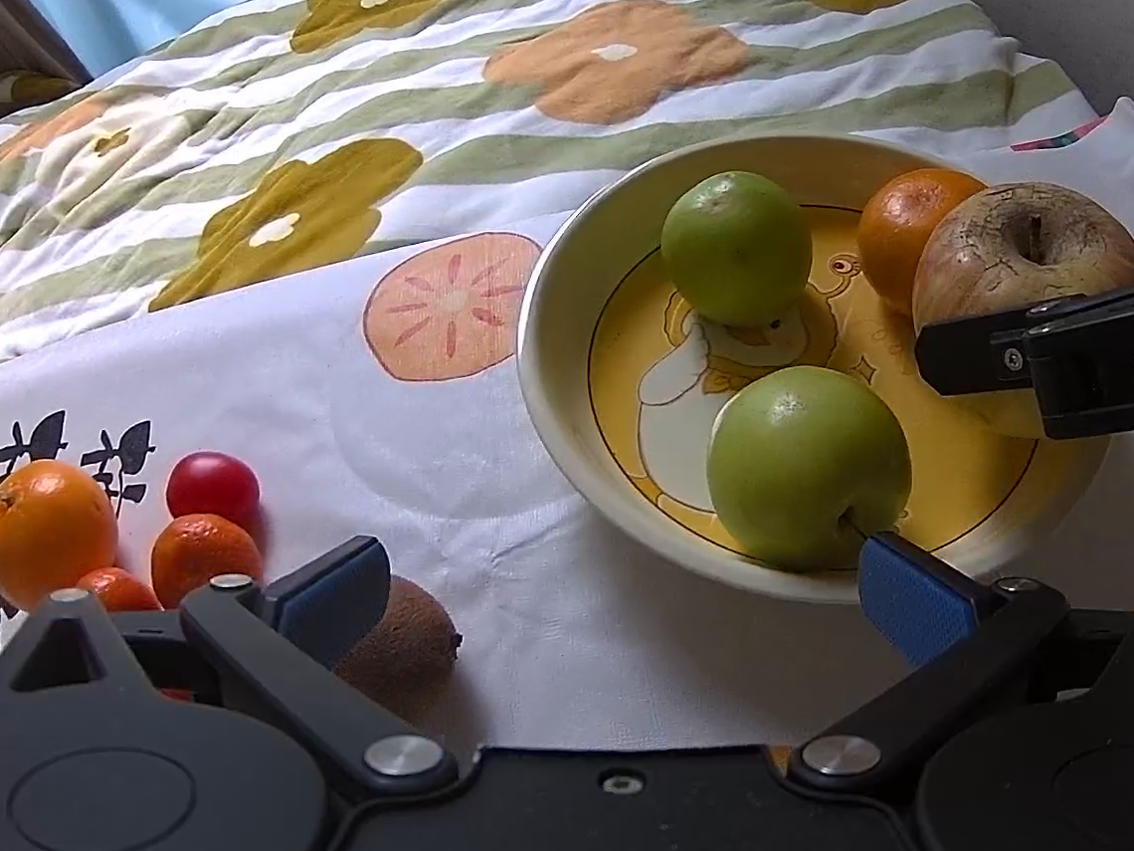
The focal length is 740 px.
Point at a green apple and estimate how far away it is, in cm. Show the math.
Position in the image: (810, 463)
Edge pixels: (734, 536), (880, 398)
Apparent size = sqrt((880 - 734)**2 + (536 - 398)**2) = 201 px
Real size ~ 5.2 cm
Depth = focal length * real size / apparent size = 740 * 5.2 / 201 = 19.1 cm
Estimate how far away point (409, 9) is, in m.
0.936
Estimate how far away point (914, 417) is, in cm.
23.5
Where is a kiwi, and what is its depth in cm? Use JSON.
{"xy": [400, 665], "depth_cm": 17.8}
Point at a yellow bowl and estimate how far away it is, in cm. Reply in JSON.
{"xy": [627, 381], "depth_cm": 25.7}
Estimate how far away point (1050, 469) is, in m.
0.195
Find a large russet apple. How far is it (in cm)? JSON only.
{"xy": [1020, 242], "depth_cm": 17.4}
